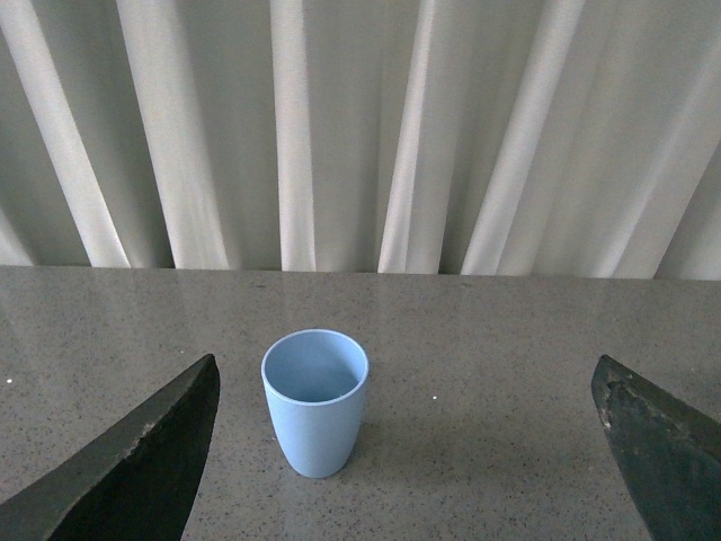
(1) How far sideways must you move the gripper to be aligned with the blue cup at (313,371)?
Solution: Approximately 0.048 m left.
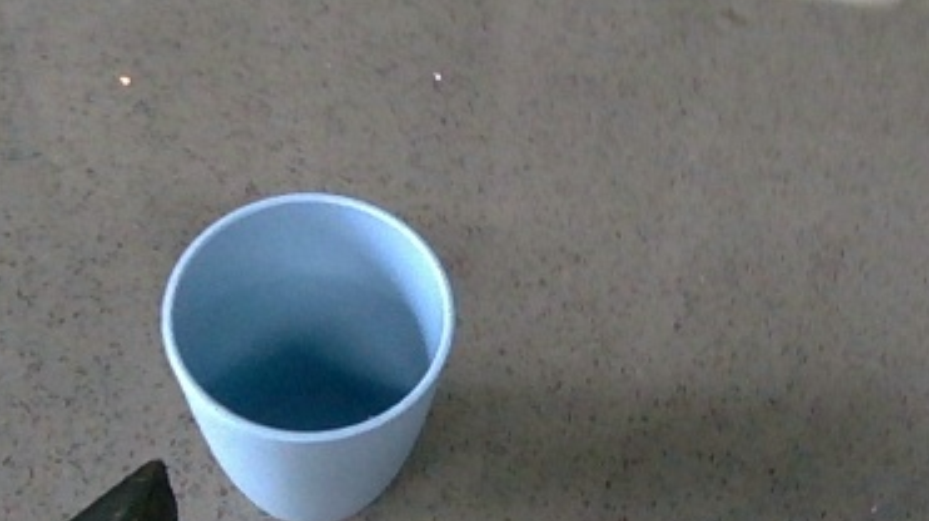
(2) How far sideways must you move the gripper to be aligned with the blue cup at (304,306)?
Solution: Approximately 0.070 m left.
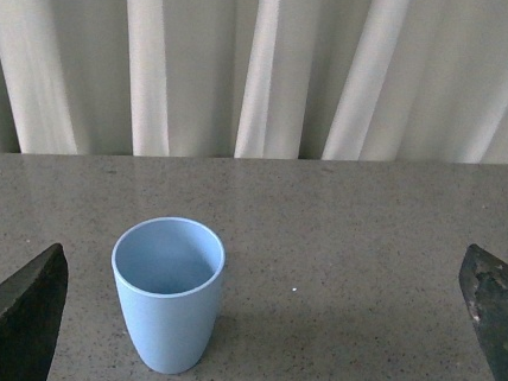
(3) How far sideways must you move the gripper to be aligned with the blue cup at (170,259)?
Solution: Approximately 0.045 m left.
